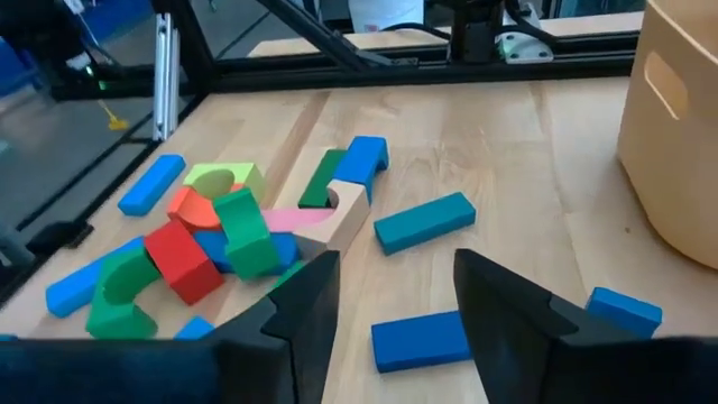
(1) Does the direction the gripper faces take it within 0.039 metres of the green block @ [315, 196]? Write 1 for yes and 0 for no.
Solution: 0
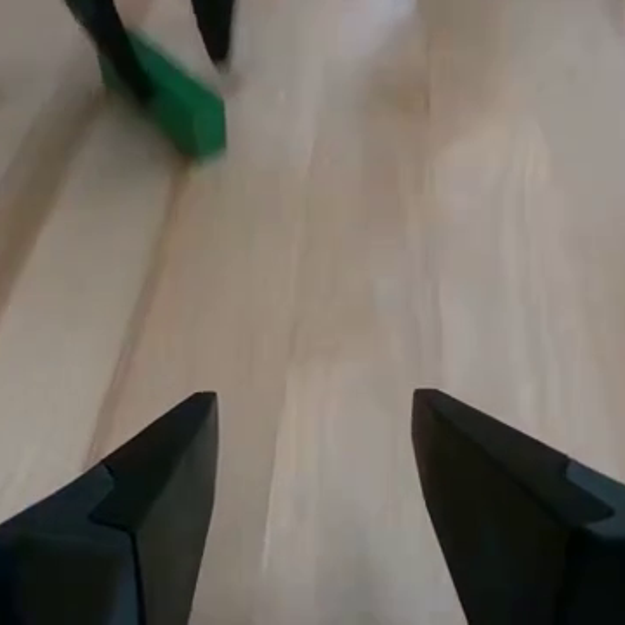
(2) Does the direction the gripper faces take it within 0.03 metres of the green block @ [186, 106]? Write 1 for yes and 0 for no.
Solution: 0
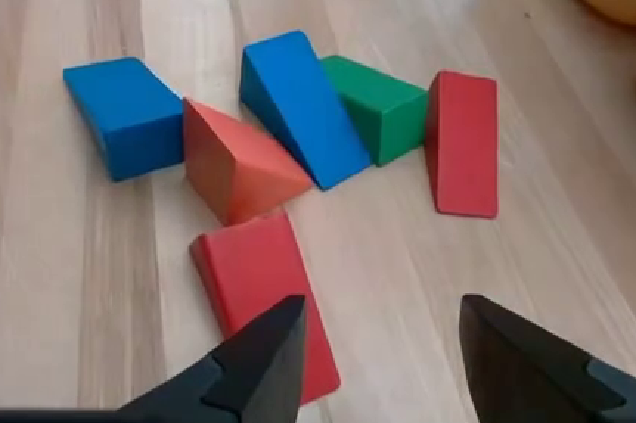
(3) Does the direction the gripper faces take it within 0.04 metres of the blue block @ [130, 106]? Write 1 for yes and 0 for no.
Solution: 0
